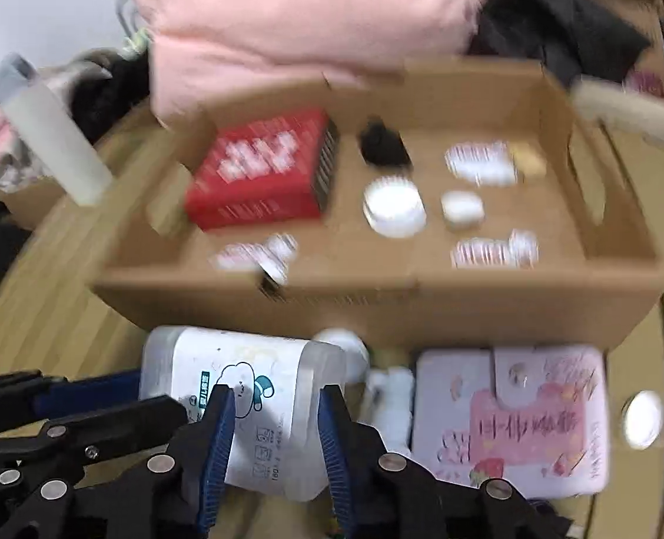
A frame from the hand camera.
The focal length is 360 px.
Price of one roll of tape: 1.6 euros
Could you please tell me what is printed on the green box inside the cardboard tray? The box inside the cardboard tray is actually red, with white printing on it.
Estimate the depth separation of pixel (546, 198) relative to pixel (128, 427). 128 millimeters
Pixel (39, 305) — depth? 299 millimeters
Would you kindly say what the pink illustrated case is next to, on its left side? A small white bottle
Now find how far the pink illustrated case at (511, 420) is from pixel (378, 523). 114 millimeters
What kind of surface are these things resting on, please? A wood-grain tabletop
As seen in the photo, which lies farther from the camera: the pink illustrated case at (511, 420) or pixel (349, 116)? pixel (349, 116)
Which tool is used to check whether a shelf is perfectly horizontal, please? A spirit level
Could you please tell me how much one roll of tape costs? 1.6 euros
